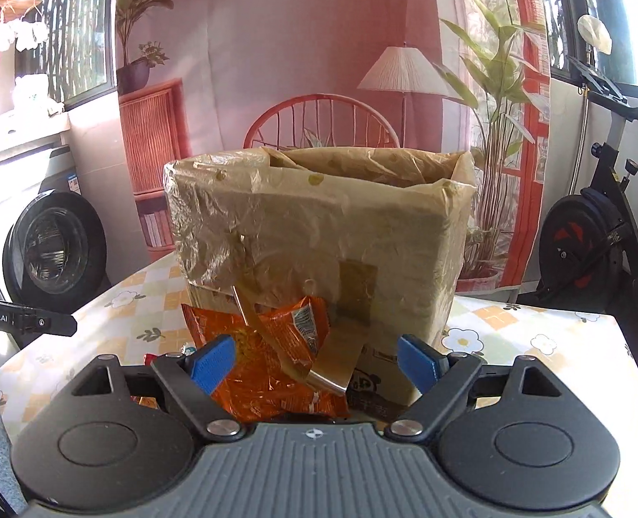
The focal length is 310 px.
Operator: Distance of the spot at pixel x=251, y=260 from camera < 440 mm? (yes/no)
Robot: yes
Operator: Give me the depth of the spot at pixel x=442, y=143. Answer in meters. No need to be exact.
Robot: 0.73 m
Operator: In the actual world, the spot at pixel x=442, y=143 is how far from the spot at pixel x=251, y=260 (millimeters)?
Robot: 672 mm
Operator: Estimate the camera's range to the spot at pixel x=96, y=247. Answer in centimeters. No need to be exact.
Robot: 103 cm
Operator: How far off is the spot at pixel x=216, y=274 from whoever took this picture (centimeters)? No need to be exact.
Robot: 30 cm
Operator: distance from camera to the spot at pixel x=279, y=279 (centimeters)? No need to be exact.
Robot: 26 cm
